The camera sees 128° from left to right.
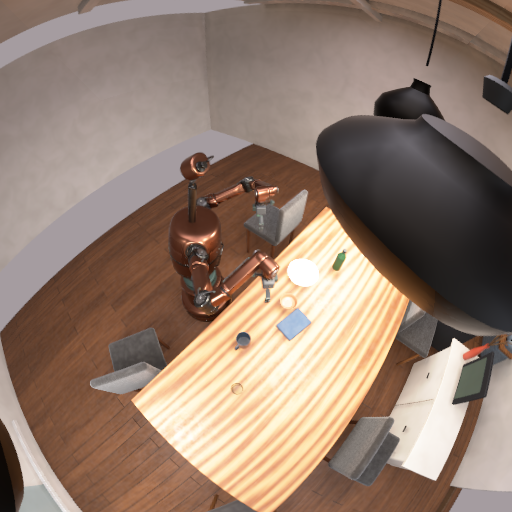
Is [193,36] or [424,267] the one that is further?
[193,36]

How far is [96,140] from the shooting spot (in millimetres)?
3077

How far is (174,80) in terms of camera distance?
350.8 cm

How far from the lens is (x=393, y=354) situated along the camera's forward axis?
6.617ft

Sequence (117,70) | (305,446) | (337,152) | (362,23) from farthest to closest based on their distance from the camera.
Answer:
1. (117,70)
2. (362,23)
3. (305,446)
4. (337,152)

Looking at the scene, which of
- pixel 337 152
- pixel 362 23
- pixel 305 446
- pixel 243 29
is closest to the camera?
pixel 337 152

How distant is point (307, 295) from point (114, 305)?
2.14 meters

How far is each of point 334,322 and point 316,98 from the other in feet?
11.28

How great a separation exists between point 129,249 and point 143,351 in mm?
1702

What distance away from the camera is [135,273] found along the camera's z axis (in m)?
2.56

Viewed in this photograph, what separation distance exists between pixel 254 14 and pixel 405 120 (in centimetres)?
439.4

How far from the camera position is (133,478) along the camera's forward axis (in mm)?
1184

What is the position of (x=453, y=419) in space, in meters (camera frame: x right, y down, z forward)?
(1.552, 1.285, 0.989)

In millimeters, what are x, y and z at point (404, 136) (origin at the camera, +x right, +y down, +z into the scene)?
(251, -202, 296)

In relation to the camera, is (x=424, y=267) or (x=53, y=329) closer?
(x=424, y=267)

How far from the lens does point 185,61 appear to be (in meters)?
3.36

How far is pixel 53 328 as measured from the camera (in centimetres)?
199.8

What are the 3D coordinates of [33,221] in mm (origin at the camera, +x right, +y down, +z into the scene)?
(-4029, -625, 2742)

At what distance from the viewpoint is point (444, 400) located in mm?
1106

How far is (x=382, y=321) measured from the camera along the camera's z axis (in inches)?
57.32

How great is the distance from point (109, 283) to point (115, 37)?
400.9 centimetres

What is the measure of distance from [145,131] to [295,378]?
15.802 ft

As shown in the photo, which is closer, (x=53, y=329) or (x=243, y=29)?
(x=53, y=329)
